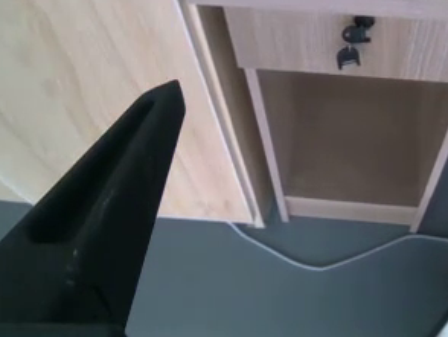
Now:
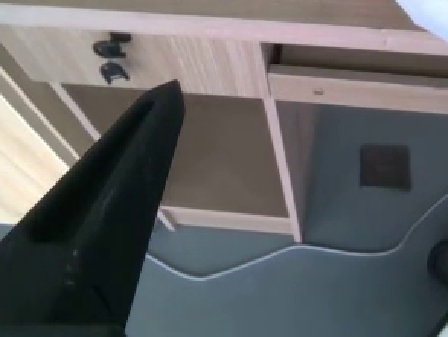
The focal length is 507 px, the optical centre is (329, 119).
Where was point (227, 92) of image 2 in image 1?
[442, 78]
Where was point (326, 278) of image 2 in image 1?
[446, 267]
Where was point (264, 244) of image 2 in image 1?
[380, 235]
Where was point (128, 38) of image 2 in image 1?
[371, 23]
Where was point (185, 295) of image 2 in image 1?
[307, 285]
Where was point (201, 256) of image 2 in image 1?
[319, 247]
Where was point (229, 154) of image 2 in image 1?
[347, 145]
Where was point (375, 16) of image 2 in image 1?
out of view
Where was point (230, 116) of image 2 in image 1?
[343, 108]
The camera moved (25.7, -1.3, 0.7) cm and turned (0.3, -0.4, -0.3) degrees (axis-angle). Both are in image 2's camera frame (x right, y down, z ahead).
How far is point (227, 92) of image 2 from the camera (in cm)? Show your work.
Same point in image 1: (442, 78)
Lens distortion: small
With the camera's turn undone = (442, 78) rotated by (-0.3, 0.4, 0.3) degrees = (446, 81)
Parallax in x = 446 - 227 = 219 px
Pixels from centre = 446 - 329 = 117 px
Depth = (focal length * move right - pixels from centre * move ahead) / parallax = (507 * 25.7 - 117 * 0.7) / 219 = (13029.9 - 81.9) / 219 = 12948 / 219 = 59.1 cm
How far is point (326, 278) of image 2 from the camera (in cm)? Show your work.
Same point in image 1: (446, 267)
Lens distortion: small
With the camera's turn undone = (446, 267) rotated by (-0.3, 0.4, 0.3) degrees = (449, 271)
Parallax in x = 449 - 326 = 123 px
Pixels from centre = 449 - 329 = 120 px
Depth = (focal length * move right - pixels from centre * move ahead) / parallax = (507 * 25.7 - 120 * 0.7) / 123 = (13029.9 - 84) / 123 = 12945.9 / 123 = 105.3 cm
